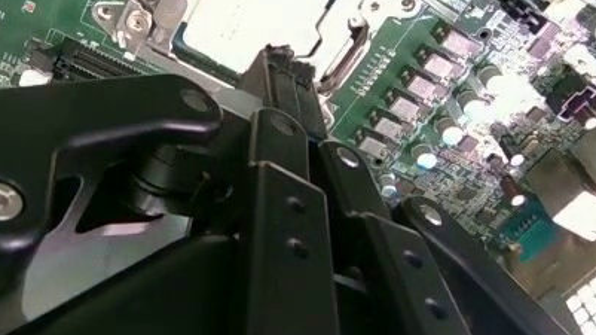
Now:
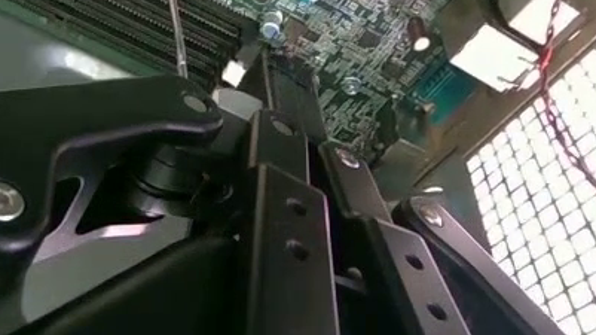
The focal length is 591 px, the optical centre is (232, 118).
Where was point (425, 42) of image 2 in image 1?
[521, 199]
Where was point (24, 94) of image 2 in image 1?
on the gripper
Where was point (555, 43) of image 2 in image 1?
out of view
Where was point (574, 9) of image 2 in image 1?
out of view
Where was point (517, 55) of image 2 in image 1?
out of view
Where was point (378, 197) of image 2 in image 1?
on the gripper
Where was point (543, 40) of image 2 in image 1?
out of view
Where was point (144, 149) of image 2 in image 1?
on the gripper
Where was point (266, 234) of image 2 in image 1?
on the gripper
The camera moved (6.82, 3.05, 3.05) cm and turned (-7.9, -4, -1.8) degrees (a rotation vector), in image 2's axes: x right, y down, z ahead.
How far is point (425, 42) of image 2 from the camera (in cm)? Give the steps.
In image 1: (521, 199)
Lens distortion: small
With the camera's turn undone = (521, 199) rotated by (7.9, 4, 1.8) degrees = (569, 128)
Parallax in x = 569 - 425 = 144 px
Pixels from centre = 569 - 232 = 337 px
Depth = (focal length * move right - pixels from centre * move ahead) / parallax = (591 * 6.82 - 337 * 3.05) / 144 = (4030.62 - 1027.85) / 144 = 3002.77 / 144 = 20.9 cm
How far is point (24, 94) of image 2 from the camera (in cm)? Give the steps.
In image 1: it moves with the camera, so can't triangulate
Depth: about 9.4 cm
